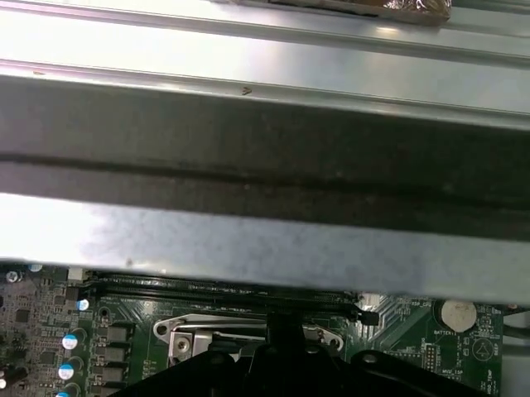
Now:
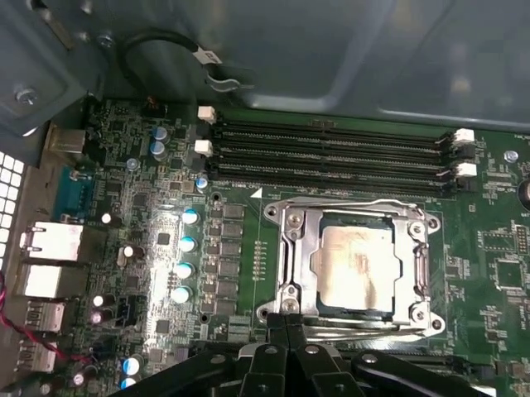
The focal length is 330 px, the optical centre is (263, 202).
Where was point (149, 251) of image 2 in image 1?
[33, 371]
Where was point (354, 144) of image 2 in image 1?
hidden
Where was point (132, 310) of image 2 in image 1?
out of view
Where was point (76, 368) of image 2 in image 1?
out of view
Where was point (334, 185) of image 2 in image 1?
[230, 301]
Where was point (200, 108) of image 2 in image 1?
hidden
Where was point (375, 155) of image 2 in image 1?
hidden
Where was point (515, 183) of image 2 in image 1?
[431, 297]
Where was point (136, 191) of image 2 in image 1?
[18, 305]
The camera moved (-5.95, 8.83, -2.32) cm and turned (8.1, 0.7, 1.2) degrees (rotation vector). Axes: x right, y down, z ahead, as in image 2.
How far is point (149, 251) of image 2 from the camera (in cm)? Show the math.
Match in image 1: (33, 371)
Lens distortion: small
Corrected for the turn = (33, 371) rotated by (-8.1, -0.7, -1.2) degrees = (10, 442)
Disparity in y = 442 - 251 = 191 px
Pixels from centre = 442 - 202 = 240 px
Depth = (focal length * move down - pixels from centre * move ahead) / disparity = (330 * 8.83 - 240 * (-2.32)) / 191 = (2913.9 - (-556.8)) / 191 = 3470.7 / 191 = 18.2 cm
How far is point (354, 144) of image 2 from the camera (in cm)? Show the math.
Match in image 1: hidden, so can't triangulate
Depth ≈ 19.7 cm
